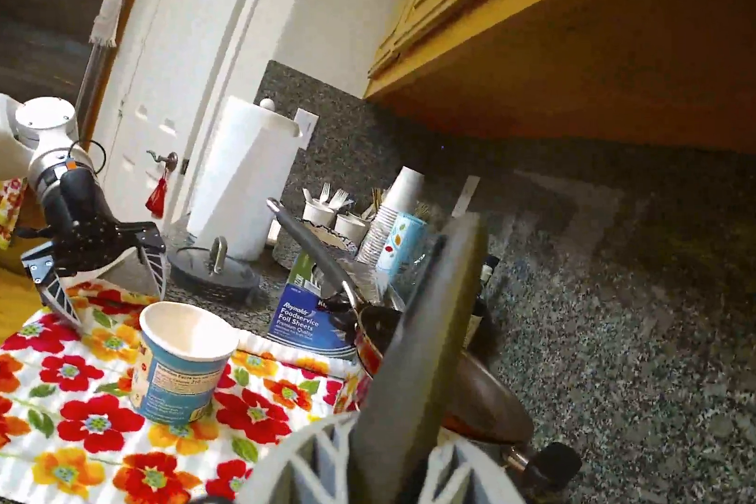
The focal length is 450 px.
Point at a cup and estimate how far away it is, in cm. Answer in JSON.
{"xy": [163, 372], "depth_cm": 36.3}
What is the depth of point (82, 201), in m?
0.436
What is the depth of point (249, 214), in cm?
82.9
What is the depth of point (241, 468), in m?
0.374
